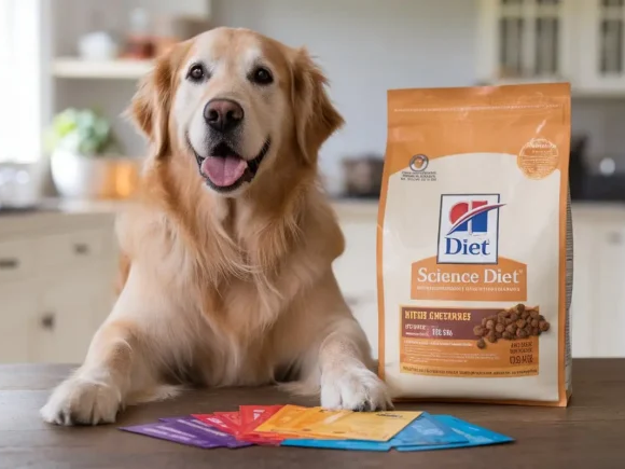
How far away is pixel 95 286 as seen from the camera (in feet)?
11.5

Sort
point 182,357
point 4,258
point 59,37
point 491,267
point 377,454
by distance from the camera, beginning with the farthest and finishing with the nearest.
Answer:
point 59,37 → point 4,258 → point 182,357 → point 491,267 → point 377,454

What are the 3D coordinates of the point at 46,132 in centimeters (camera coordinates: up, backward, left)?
(49, -418, 127)

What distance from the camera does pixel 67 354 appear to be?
128 inches

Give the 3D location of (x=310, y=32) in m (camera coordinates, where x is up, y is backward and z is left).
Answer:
(1.08, -4.69, 0.01)

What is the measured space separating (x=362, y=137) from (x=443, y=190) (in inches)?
146

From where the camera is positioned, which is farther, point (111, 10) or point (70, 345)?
point (111, 10)

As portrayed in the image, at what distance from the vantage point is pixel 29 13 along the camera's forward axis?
403 cm

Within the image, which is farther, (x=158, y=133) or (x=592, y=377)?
(x=158, y=133)

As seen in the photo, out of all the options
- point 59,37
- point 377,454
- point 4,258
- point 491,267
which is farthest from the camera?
point 59,37

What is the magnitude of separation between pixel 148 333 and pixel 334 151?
139 inches

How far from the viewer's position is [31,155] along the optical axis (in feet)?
13.8

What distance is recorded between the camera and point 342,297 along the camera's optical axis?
139 centimetres

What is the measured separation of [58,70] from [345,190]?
5.00 feet

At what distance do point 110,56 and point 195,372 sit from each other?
10.5 feet

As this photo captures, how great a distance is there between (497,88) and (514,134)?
0.19 feet

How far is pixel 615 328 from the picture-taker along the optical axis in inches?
152

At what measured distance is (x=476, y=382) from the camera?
3.35ft

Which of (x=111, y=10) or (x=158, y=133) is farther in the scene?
(x=111, y=10)

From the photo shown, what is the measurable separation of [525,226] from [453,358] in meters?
0.17

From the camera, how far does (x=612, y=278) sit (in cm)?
387

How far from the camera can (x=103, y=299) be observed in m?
3.55

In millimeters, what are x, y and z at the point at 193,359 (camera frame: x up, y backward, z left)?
(-183, -1283, 174)
